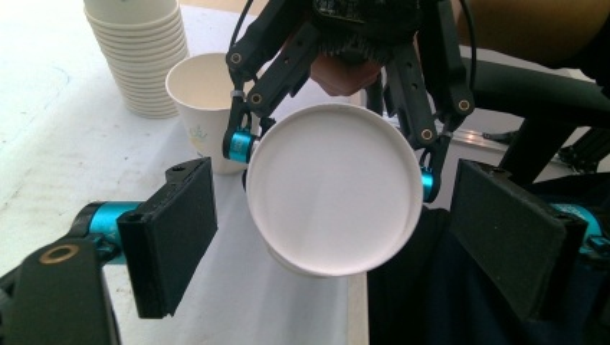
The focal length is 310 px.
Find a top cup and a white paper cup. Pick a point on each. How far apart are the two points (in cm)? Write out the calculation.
Top cup: pixel (130, 17), depth ≈ 23.4 cm
White paper cup: pixel (197, 82), depth ≈ 25.1 cm
Offset across the image ≈ 6.4 cm
Depth offset = 25.1 − 23.4 = 1.7 cm
Straight-line distance = √(offset across the image² + depth offset²) = √(6.4² + 1.7²) = 6.6 cm
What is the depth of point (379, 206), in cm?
11.4
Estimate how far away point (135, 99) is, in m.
0.293
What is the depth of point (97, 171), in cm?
26.2
